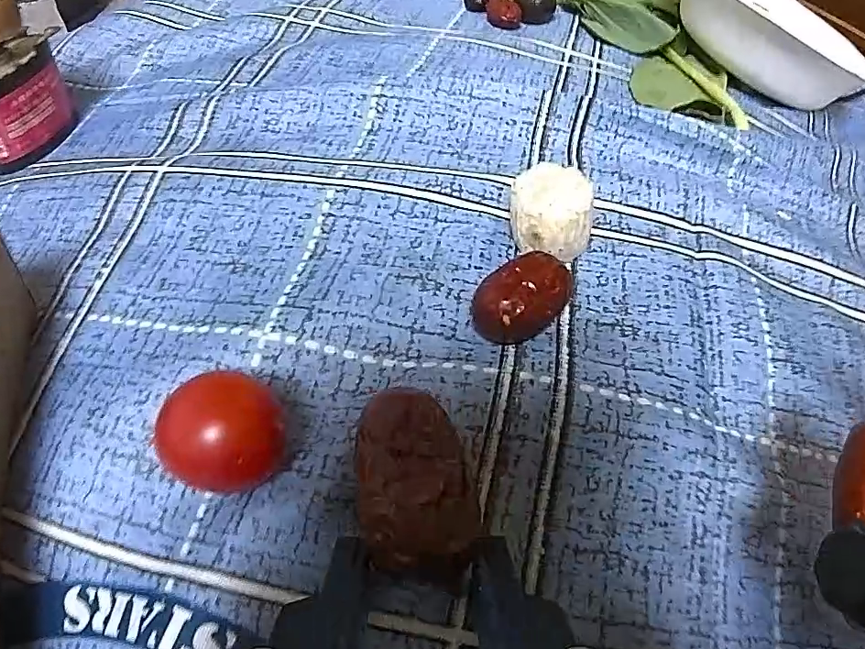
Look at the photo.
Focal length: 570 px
How wide is the dark red date at pixel [530, 289] from the gripper's point of view? Roughly 2.2 cm.
closest to cam between the white bowl and the dark red date at pixel [530, 289]? The dark red date.
For the log: distance between the white bowl at pixel [754, 28] and the dark red date at pixel [530, 289]? Roughly 23.1 cm.
